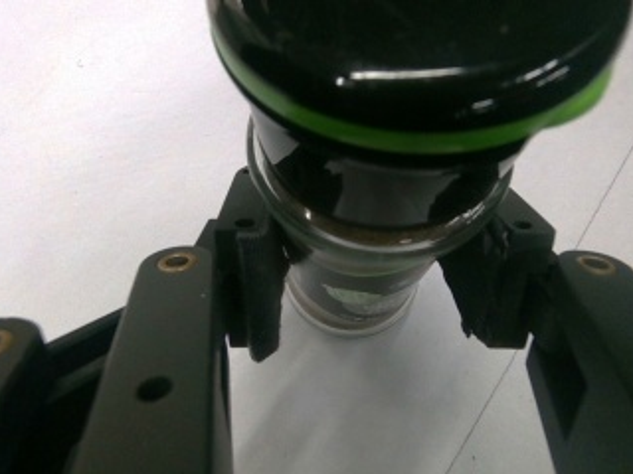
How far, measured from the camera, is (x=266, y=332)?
0.210 ft

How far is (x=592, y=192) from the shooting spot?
5.85 inches

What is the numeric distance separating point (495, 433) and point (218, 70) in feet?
0.525

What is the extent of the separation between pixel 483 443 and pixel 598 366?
95 millimetres

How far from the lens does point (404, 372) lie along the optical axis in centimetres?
12.6

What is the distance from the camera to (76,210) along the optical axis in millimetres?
147

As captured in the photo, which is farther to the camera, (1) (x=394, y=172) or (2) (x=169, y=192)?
(2) (x=169, y=192)

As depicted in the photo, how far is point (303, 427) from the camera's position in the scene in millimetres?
120

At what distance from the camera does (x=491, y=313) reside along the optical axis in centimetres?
6.2

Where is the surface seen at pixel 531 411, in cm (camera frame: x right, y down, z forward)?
(6.2, 5.1, 12.1)

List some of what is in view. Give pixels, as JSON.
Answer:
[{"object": "small glass jar", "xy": [370, 245]}]

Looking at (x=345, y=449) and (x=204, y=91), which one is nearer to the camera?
(x=345, y=449)

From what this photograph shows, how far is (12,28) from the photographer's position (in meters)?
0.179

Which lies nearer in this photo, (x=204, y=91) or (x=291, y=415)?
(x=291, y=415)

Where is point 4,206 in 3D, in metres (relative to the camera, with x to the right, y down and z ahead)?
(-0.105, -0.010, 0.147)

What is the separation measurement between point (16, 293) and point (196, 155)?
72 millimetres

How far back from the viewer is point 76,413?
0.143 feet

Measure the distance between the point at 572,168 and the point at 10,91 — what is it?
8.38 inches
